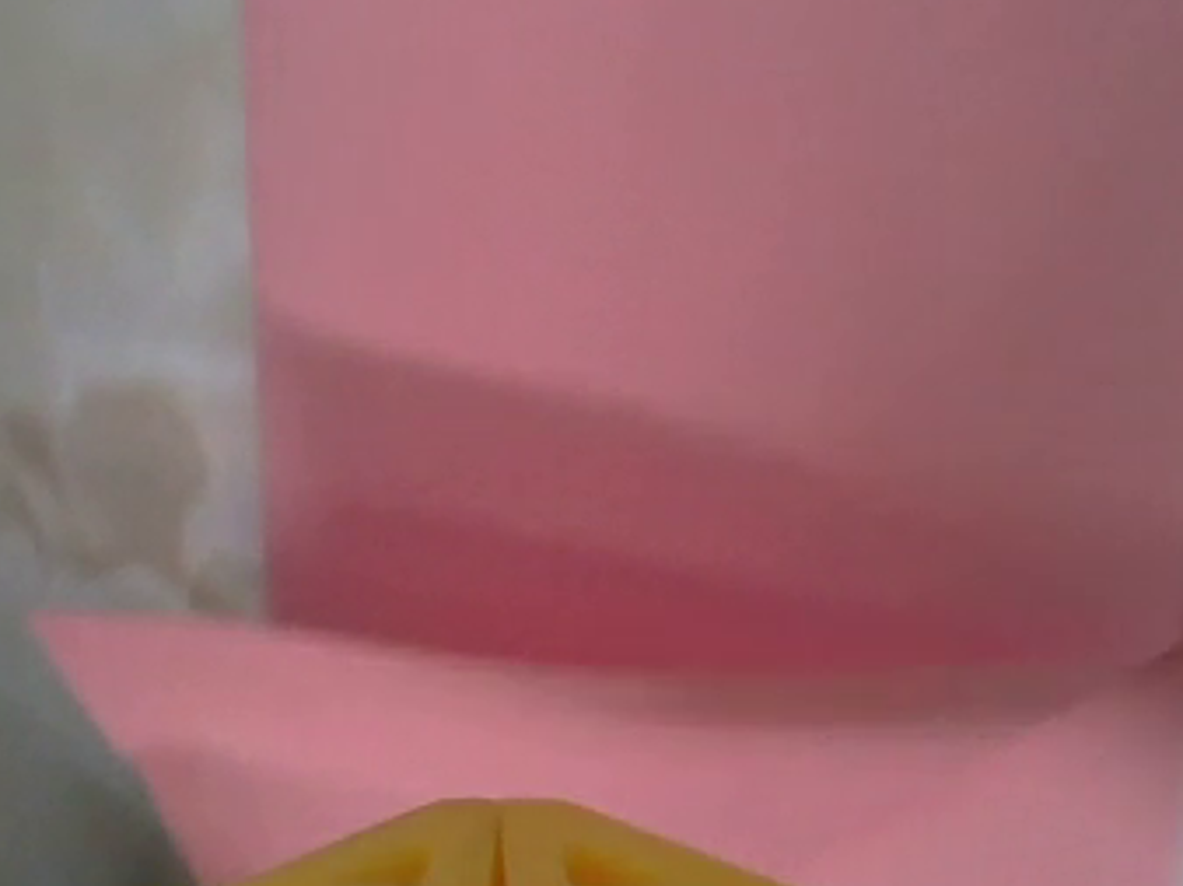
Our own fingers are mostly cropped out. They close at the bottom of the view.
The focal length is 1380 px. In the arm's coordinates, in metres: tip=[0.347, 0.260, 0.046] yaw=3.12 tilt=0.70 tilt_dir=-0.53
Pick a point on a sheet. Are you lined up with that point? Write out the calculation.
Sheet: pixel (743, 15)
Where the gripper would land if lowered straight down: (702, 730)
Offset right in the image ~ 0.000 m
Offset up in the image ~ 0.059 m
Image right, in the arm's axes = (cos(yaw), sin(yaw)) = (cos(3.12), sin(3.12)) = (-1.000, 0.022)
Image up, in the arm's axes = (-sin(yaw), cos(yaw)) = (-0.022, -1.000)
Move = offset right * image right + offset up * image up = 0.000 * (-1.000, 0.022) + 0.059 * (-0.022, -1.000) = (-0.001, -0.059) m
Target = tip + move = (0.347, 0.260) + (-0.001, -0.059) = (0.346, 0.201) m
Length of the move = sqrt((-0.001)**2 + (-0.059)**2) = 0.059 m
Lined up (within 0.02 m)? 0.059 >= 0.02, so no
